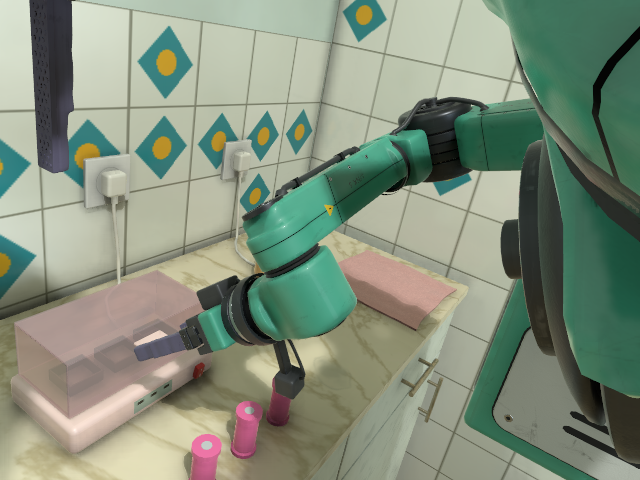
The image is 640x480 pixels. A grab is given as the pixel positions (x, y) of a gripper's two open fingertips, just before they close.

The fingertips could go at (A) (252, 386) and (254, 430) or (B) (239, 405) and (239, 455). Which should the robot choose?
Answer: B

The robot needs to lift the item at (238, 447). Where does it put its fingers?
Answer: [[223, 426], [267, 432]]

